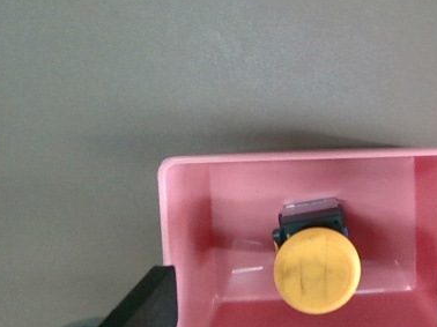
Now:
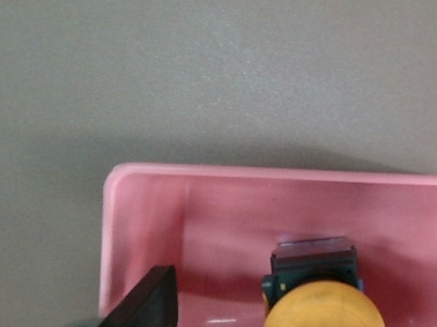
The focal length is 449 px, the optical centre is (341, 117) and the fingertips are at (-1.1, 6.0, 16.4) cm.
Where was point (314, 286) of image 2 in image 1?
[308, 231]
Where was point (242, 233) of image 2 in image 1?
[255, 199]
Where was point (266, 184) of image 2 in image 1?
[271, 163]
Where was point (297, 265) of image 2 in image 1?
[298, 220]
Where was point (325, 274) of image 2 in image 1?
[317, 224]
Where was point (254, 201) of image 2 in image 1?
[263, 175]
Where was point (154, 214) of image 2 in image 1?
[191, 190]
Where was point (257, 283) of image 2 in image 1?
[269, 234]
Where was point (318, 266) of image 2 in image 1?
[313, 219]
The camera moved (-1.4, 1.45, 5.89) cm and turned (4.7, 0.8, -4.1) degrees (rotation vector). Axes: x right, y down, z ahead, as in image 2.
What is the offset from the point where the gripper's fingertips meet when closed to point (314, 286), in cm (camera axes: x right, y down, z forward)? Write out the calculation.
Match in image 1: (308, 231)
Lens distortion: small
Without the rotation = (308, 231) rotated by (-4.7, -0.8, 4.1) degrees = (291, 268)
Shift in x = 291 - 314 = -23 px
Pixels from centre = 291 - 341 = -50 px
Depth = (focal length * move right - pixels from centre * move ahead) / shift = (449 * (-1.4) - (-50) * 5.89) / (-23) = (-628.6 - (-294.5)) / (-23) = -334.1 / (-23) = 14.5 cm
Right of the camera = (x - centre x) * depth / focal length = (314 - 341) * 14.5 / 449 = -0.9 cm
Down from the camera = (y - centre y) * depth / focal length = (286 - 117) * 14.5 / 449 = 5.5 cm
From the fingertips = (right, down, depth) - fingertips = (-0.9, 5.5, 14.5) - (-1.1, 6.0, 16.4) = (0.2, -0.5, -1.9) cm
Between the fingers? yes
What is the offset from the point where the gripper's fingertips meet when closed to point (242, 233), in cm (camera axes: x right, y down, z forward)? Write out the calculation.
Match in image 1: (255, 199)
Lens distortion: small
Without the rotation = (255, 199) rotated by (-4.7, -0.8, 4.1) degrees = (240, 231)
Shift in x = 240 - 242 = -2 px, too small to triangulate
Estimated depth ~ 20.9 cm
Right of the camera = (x - centre x) * depth / focal length = (242 - 341) * 20.9 / 449 = -4.6 cm
Down from the camera = (y - centre y) * depth / focal length = (233 - 117) * 20.9 / 449 = 5.4 cm
From the fingertips = (right, down, depth) - fingertips = (-4.6, 5.4, 20.9) - (-1.1, 6.0, 16.4) = (-3.5, -0.6, 4.5) cm
Between the fingers? no
